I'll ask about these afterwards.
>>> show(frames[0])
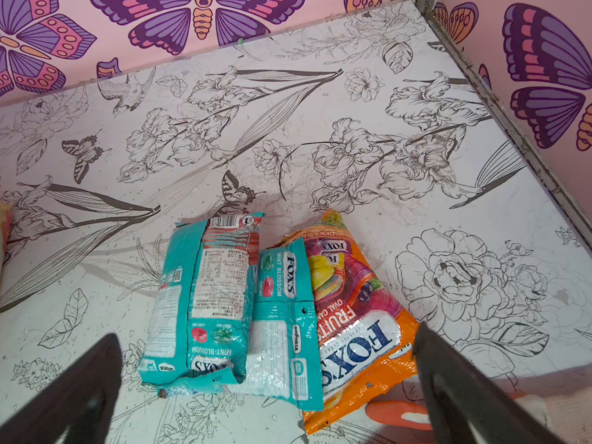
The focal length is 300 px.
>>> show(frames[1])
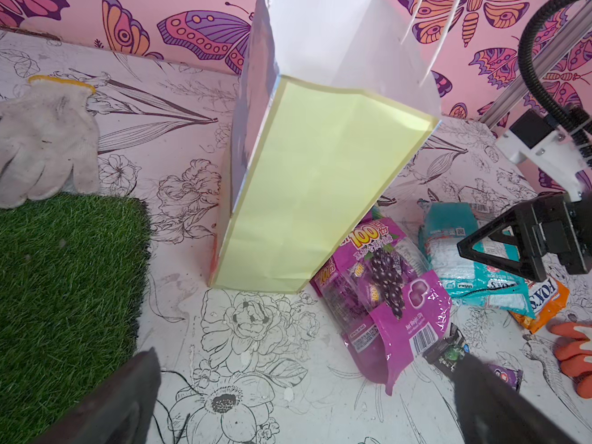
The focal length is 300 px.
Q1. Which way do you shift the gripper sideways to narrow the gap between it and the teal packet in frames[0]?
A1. Left.

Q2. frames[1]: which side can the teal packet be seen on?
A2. Right.

